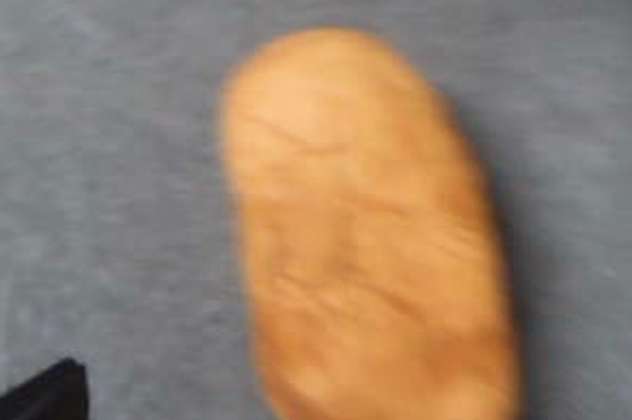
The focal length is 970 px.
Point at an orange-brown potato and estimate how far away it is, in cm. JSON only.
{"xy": [382, 337], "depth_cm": 17.7}
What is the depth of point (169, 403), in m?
0.216
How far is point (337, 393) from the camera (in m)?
0.174
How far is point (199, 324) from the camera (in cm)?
21.8
